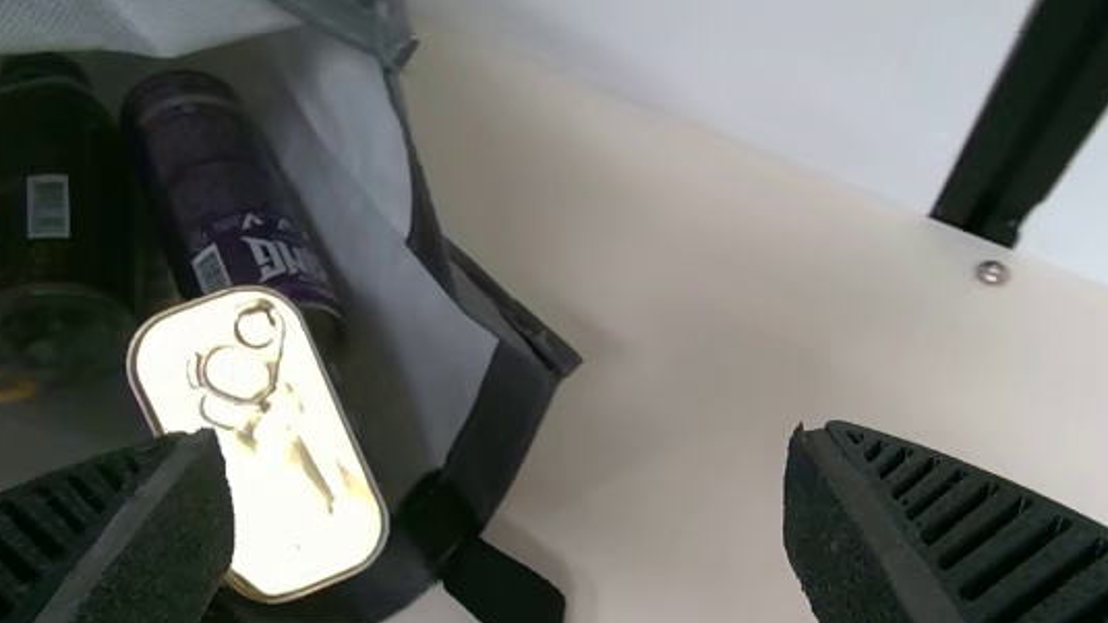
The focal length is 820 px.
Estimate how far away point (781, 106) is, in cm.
38.3
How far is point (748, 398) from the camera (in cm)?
33.7
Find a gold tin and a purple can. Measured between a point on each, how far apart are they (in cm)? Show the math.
Gold tin: pixel (226, 361), depth: about 25.8 cm
Purple can: pixel (218, 189), depth: about 33.0 cm
Offset across the image: about 8.1 cm
Depth offset = 33.0 - 25.8 = 7.2 cm
Total distance = sqrt(offset across the image^2 + depth offset^2) = sqrt(8.1^2 + 7.2^2) = 10.8 cm
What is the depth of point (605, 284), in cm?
36.8
